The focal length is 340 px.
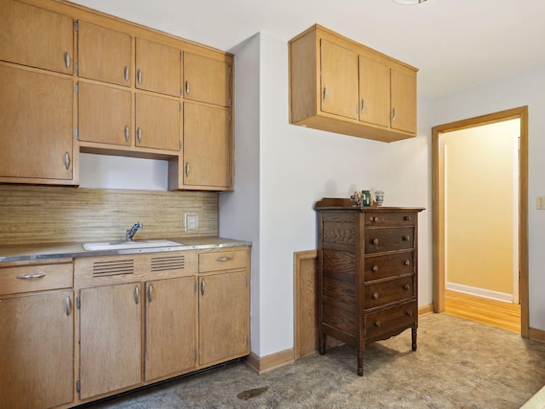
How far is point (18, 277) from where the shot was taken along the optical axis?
1.69m

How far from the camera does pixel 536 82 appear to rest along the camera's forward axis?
9.58ft

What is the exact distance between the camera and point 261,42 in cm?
237

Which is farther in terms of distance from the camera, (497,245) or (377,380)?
(497,245)

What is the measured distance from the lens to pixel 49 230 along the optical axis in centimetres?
226

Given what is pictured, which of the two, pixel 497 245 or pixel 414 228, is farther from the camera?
pixel 497 245

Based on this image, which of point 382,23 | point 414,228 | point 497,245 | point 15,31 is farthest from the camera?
point 497,245

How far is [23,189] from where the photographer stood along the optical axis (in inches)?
86.1

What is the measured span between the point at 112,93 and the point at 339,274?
1986 mm

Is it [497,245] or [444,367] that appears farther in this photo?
[497,245]

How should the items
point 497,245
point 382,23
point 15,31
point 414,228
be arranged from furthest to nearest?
point 497,245 > point 414,228 > point 382,23 > point 15,31

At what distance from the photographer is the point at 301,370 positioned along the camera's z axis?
7.85 ft

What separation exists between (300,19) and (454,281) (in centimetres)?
418

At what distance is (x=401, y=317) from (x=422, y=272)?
1.27 metres

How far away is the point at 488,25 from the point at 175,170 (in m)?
2.42

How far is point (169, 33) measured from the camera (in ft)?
7.69

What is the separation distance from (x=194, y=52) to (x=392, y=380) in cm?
269

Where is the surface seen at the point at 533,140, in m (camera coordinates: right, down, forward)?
(2.31, -0.57, 2.93)

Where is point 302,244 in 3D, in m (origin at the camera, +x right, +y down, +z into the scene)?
(0.23, 0.31, 2.60)

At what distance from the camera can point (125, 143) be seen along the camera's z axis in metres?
2.25

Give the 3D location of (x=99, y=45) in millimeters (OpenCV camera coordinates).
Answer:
(-1097, -1008, 2143)

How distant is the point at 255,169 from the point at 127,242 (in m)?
1.04

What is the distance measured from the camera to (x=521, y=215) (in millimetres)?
3013
